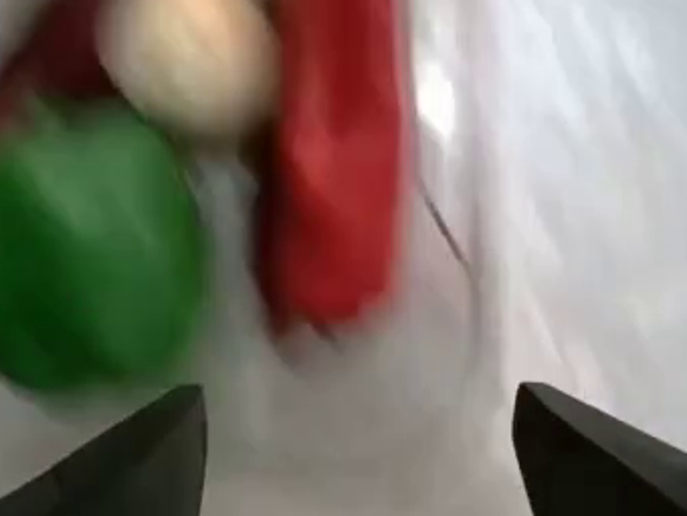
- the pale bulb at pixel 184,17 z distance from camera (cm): 17
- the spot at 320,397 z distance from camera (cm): 24
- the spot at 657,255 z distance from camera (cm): 24
